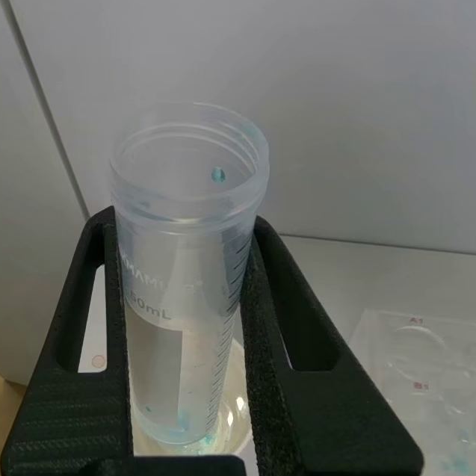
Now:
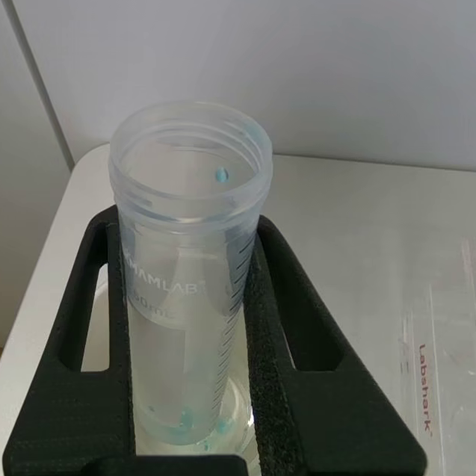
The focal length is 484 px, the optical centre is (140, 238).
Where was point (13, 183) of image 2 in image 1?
[47, 247]
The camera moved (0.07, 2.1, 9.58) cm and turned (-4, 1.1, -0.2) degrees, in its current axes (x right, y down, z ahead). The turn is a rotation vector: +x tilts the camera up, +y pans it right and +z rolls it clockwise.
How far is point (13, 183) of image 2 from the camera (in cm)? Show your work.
Match in image 1: (47, 247)
Lens distortion: small
With the camera's turn undone = (47, 247) rotated by (4, -1.1, 0.2) degrees = (37, 213)
Disparity in y = 213 - 183 = 30 px
Pixels from centre = 213 - 238 = -25 px
Depth = (focal length · move down - pixels from centre · move ahead) / disparity = (484 · 2.1 - (-25) · 9.58) / 30 = (1016.4 - (-239.5)) / 30 = 1255.9 / 30 = 41.9 cm
